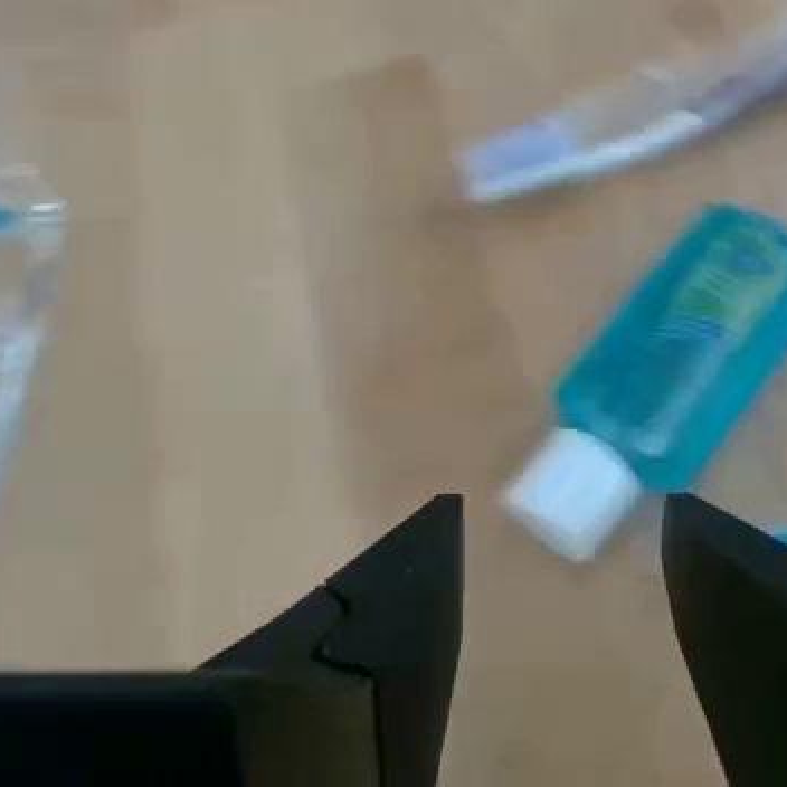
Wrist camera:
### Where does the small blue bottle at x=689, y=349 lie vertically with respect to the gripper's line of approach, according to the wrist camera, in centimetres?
Shift 1.1 cm up to line up.

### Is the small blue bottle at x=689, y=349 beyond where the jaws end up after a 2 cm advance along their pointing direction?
yes

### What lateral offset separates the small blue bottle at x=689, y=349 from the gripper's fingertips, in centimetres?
About 3.2 cm right, I think.

